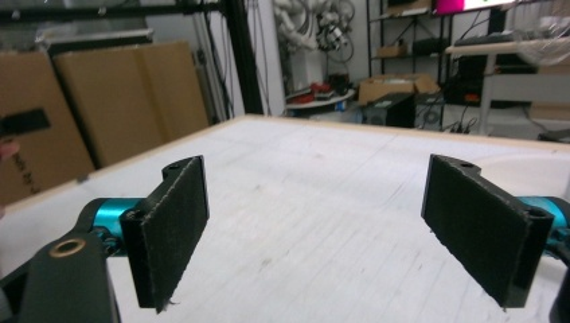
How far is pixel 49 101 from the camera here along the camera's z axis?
1.572 m

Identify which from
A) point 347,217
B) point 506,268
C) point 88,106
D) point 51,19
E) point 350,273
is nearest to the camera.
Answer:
point 506,268

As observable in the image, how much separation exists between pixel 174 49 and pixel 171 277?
211.0 cm

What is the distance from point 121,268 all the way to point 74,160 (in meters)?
1.802

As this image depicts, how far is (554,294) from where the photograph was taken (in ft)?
0.638

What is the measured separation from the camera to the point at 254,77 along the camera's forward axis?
1.544 metres

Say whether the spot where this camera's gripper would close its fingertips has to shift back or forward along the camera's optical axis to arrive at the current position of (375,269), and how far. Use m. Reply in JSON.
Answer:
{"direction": "forward", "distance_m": 0.123}

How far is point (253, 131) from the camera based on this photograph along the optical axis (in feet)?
2.063

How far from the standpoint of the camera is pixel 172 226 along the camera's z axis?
75 millimetres

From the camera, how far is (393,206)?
31.0 cm

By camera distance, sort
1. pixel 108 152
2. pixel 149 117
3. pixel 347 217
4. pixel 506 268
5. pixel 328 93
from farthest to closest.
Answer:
pixel 328 93, pixel 149 117, pixel 108 152, pixel 347 217, pixel 506 268

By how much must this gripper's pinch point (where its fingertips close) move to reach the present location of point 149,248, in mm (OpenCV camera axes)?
(-38, 11, -49)

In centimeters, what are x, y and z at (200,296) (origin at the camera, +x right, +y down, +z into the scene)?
(-6.8, 10.9, 23.6)

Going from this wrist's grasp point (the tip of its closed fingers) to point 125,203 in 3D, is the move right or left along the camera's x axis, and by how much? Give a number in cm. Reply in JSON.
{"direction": "left", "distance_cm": 5.1}

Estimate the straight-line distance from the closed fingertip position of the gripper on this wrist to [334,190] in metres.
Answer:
0.253

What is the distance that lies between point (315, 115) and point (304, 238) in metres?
2.786

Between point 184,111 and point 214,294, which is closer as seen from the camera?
point 214,294

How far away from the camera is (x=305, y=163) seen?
17.37 inches

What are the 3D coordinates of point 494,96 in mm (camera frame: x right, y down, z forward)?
(1189, -373, 1640)

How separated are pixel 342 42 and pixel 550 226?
3.245 m

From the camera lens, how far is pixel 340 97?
303.8 cm

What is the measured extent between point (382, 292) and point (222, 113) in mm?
2165

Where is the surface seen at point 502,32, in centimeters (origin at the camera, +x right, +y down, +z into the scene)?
(108.1, -64.0, 143.5)

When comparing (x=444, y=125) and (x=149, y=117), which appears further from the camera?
(x=444, y=125)

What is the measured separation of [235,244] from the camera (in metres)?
0.290

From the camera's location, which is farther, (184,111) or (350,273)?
(184,111)
